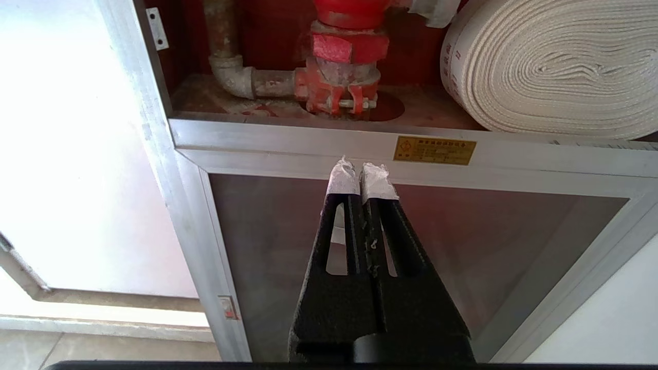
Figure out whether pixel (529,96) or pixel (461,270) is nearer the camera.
pixel (529,96)

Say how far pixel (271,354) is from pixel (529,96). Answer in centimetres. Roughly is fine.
74

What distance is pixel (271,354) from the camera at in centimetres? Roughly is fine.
78

